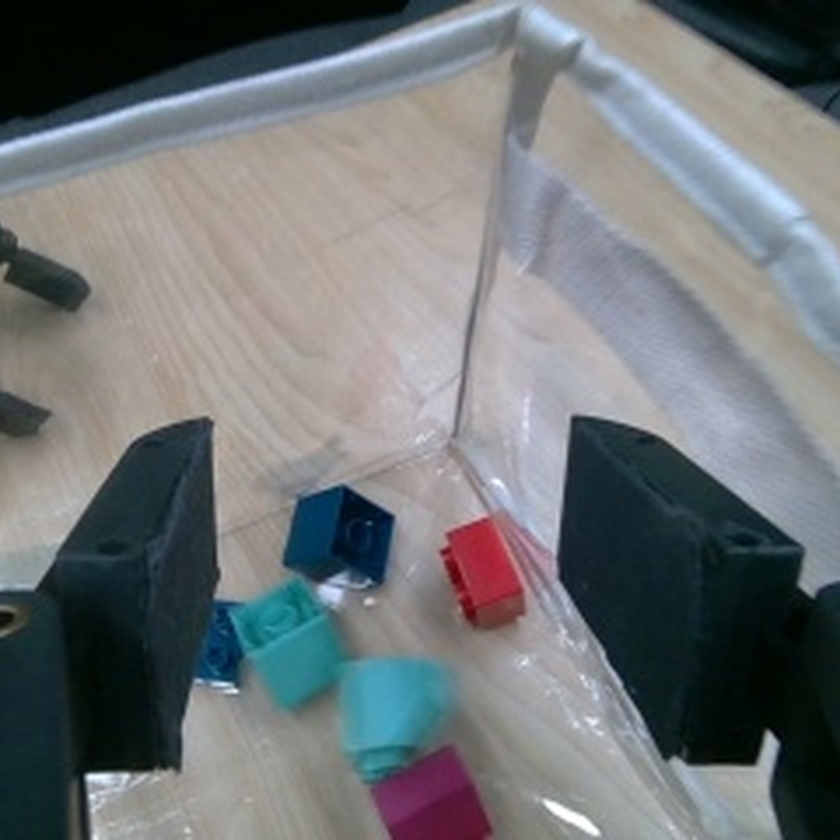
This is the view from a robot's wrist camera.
If the picture were gradually cropped from its left side, which of the teal square plastic building block at 281,621 or the red square plastic block at 477,554 would survive longer?
a) the red square plastic block
b) the teal square plastic building block
a
If the red square plastic block at 477,554 and the teal square plastic building block at 281,621 are sorted by x with reverse=True, which ends up last, the red square plastic block at 477,554 or the teal square plastic building block at 281,621?
a) the teal square plastic building block
b) the red square plastic block
a
